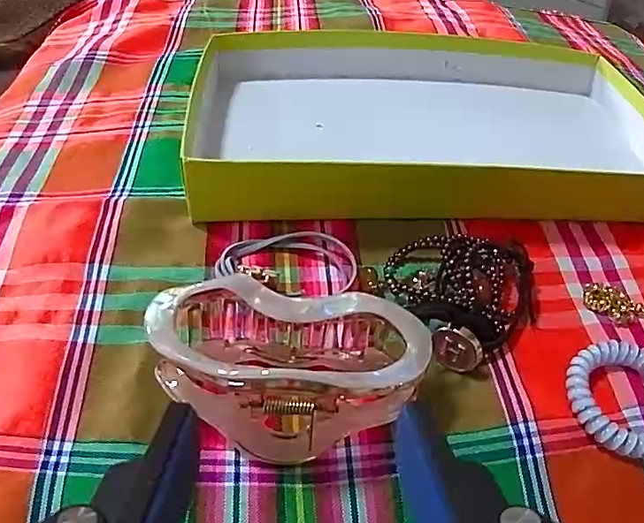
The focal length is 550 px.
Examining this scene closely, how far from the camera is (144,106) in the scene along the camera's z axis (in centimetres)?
31.6

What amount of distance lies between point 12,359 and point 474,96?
30.6cm

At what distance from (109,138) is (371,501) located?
242 millimetres

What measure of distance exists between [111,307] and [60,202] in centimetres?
7.5

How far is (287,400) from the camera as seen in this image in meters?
0.158

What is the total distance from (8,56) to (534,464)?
53.2cm

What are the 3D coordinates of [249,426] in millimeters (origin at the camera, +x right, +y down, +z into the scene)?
(-22, 51, 162)

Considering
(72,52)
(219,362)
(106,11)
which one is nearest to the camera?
(219,362)

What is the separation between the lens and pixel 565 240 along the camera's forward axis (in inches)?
9.78

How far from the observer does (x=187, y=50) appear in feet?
1.225

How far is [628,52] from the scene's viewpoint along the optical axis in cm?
44.0

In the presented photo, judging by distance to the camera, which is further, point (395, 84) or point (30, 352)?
point (395, 84)

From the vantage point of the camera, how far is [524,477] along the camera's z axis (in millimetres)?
164

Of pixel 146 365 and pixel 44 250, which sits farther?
pixel 44 250

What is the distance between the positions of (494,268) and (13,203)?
0.771 feet

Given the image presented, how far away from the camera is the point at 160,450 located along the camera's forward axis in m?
0.096

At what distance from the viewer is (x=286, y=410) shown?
0.524ft

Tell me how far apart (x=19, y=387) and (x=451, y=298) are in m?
0.169

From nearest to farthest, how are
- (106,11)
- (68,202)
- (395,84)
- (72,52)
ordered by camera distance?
(68,202) → (395,84) → (72,52) → (106,11)

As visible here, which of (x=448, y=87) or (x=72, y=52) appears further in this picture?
(x=72, y=52)

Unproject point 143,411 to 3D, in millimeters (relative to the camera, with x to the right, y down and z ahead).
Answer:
(-62, 52, 177)

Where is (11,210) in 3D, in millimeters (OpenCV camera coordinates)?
(-157, -27, 244)

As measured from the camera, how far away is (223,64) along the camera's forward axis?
33.2 centimetres
